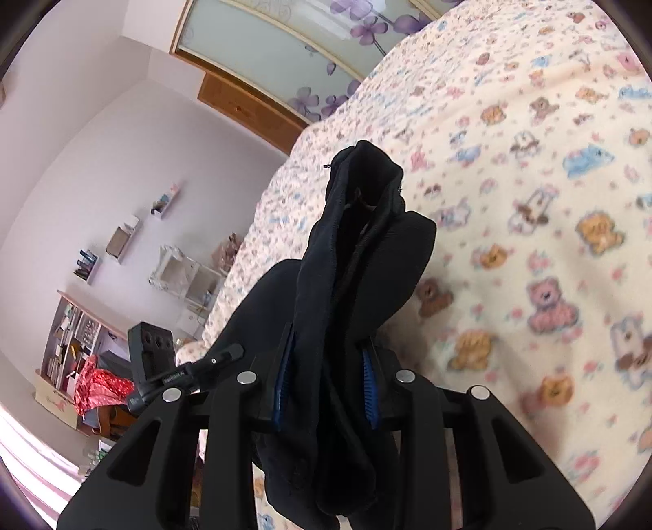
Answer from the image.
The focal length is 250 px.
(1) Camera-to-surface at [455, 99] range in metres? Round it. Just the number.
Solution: 0.27
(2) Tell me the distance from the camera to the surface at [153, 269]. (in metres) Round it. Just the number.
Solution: 2.06
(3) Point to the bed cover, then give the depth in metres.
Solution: [529, 203], 0.14 m
